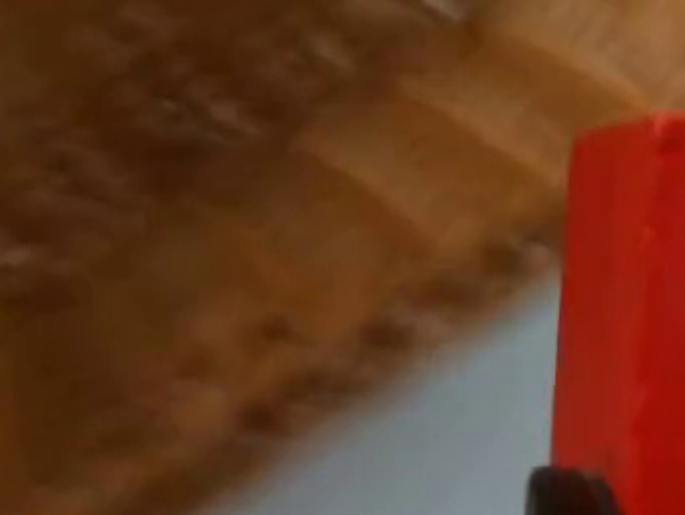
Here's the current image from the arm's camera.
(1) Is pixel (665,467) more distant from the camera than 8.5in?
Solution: no
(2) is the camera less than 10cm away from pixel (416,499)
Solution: no
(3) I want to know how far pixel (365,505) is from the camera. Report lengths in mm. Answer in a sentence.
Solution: Pixel (365,505) lies at roughly 277mm from the camera.
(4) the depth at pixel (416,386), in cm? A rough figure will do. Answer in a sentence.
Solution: In camera coordinates, pixel (416,386) has a depth of 28cm.
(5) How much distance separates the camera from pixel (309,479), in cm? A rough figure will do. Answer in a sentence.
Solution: Along the camera's viewing axis, pixel (309,479) is 28cm out.
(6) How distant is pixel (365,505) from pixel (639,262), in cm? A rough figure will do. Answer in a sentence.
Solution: The distance from pixel (639,262) to pixel (365,505) is 18cm.
